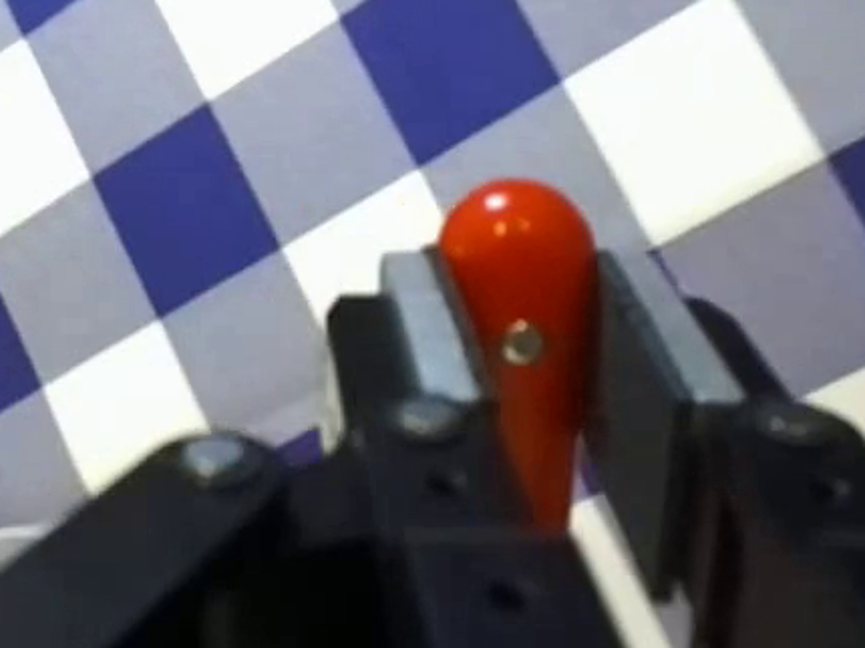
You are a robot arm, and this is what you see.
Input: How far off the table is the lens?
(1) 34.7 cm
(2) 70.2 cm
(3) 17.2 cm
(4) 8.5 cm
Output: 1
